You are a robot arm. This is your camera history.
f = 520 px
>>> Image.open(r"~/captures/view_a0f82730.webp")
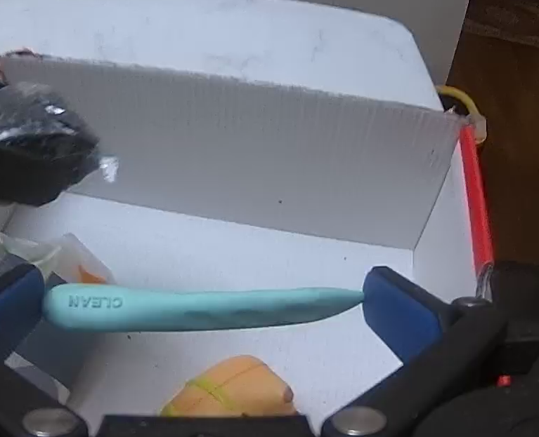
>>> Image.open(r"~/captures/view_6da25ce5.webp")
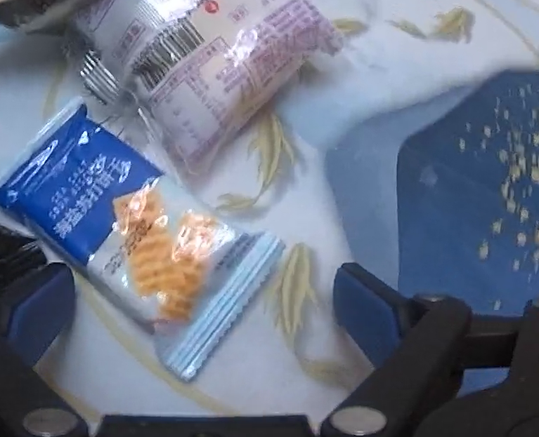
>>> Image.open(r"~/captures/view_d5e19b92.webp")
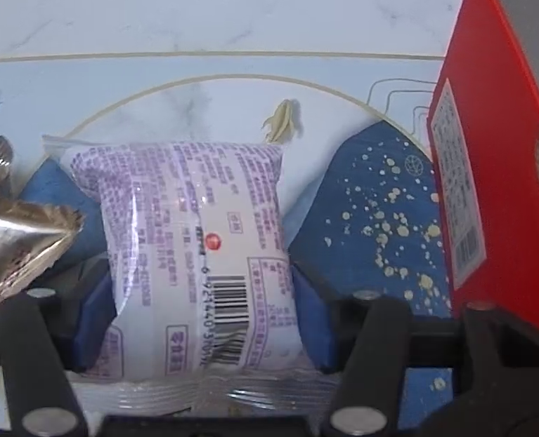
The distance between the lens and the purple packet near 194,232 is 0.130m.
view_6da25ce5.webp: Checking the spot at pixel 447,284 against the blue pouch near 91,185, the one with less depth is the blue pouch near 91,185.
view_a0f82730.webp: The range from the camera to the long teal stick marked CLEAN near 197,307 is 0.139m.
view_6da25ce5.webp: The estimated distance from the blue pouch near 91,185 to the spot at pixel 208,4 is 0.073m.
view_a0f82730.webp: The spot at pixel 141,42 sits 0.488m from the camera.
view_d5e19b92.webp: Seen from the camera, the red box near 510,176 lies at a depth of 0.180m.
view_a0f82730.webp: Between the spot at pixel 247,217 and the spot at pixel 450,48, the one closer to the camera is the spot at pixel 247,217.
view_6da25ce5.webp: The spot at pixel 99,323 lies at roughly 0.158m from the camera.
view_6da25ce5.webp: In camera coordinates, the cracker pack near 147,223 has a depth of 0.155m.
